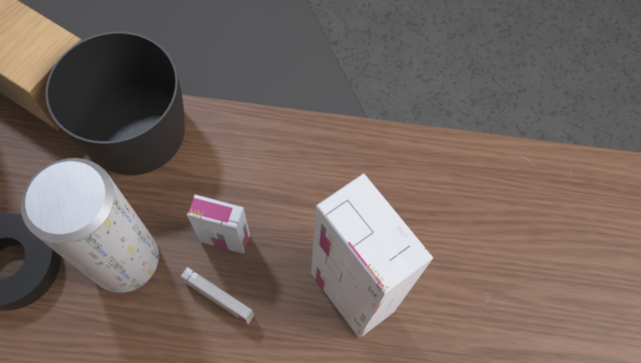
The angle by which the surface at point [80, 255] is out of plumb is 0°.
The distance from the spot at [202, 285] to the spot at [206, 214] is 2.3 inches.
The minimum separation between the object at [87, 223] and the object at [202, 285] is 1.0 inches.
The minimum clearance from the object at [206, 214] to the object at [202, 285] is 1.0 inches.
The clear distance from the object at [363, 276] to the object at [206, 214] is 2.2 inches.
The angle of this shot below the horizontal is 67°.
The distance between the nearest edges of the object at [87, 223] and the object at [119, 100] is 1.5 inches.
